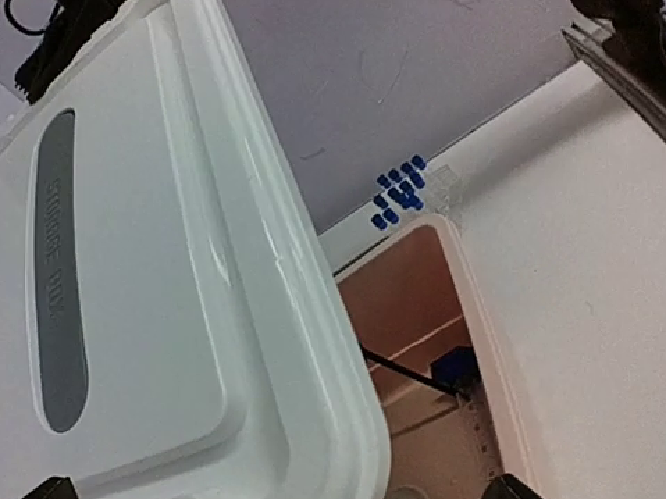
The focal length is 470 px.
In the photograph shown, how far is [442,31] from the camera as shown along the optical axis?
629 millimetres

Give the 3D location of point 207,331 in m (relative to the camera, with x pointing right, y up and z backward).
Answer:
(-0.036, -0.024, -0.134)

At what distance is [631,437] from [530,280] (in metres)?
0.193

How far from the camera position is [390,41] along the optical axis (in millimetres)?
648

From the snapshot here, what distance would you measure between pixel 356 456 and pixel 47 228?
0.173 meters

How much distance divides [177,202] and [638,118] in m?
0.506

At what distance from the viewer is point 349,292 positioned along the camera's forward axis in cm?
40.8

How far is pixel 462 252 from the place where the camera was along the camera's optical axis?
0.317 metres

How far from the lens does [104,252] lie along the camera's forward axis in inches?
6.53

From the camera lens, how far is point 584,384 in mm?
329

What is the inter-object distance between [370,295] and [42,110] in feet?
0.966

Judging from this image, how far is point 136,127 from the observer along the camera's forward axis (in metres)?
0.182

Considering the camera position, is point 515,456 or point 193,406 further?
point 515,456

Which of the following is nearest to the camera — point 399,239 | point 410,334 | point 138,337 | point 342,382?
point 342,382

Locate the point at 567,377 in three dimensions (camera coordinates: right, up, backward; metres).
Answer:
(0.193, -0.101, -0.345)

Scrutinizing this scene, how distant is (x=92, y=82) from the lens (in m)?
0.216

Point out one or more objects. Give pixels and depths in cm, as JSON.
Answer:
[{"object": "blue-tipped brush", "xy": [456, 369], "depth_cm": 38.3}]

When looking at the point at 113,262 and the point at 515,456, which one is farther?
the point at 515,456
